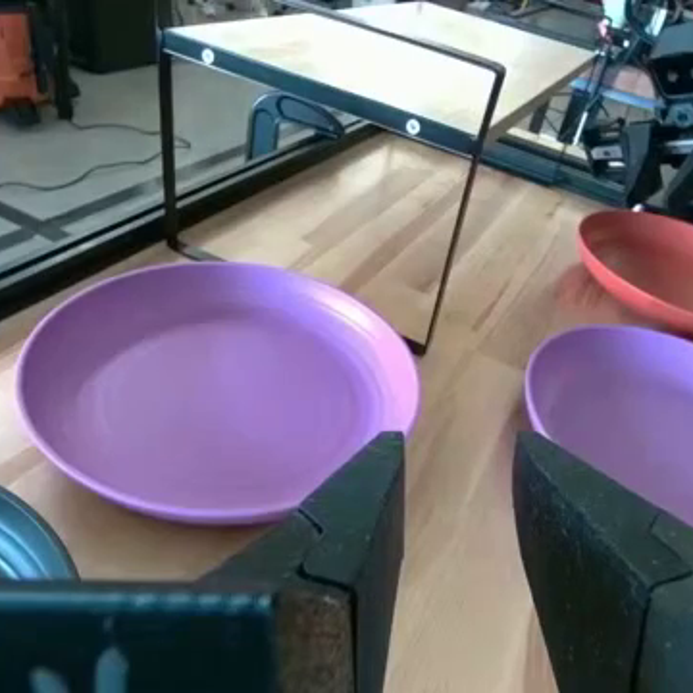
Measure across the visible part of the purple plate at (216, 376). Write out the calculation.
True size ≈ 18.9 cm
Opposite edges: (18, 392), (418, 392)
Size in the image = 418 - 18 = 400 px
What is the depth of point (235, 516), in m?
0.251
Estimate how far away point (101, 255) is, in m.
0.408
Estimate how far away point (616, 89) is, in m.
1.575
